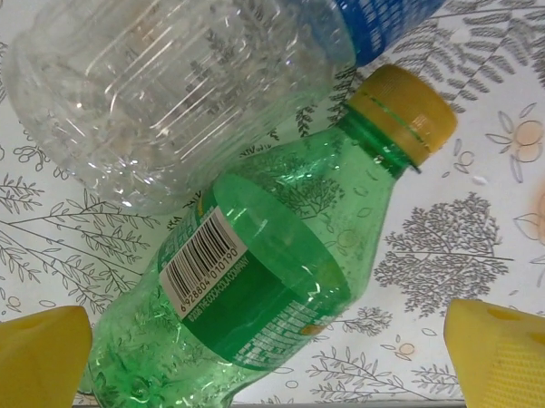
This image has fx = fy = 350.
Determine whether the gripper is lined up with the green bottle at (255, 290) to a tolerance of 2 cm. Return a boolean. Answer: True
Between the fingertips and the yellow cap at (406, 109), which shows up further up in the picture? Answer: The yellow cap at (406, 109)
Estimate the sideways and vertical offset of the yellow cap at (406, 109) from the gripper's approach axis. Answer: 3.8 cm to the right, then 5.1 cm up
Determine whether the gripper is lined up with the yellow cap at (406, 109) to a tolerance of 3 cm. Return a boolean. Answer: False
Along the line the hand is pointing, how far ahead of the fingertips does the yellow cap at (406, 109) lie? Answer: Approximately 2.5 cm
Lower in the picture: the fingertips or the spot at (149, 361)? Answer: The spot at (149, 361)
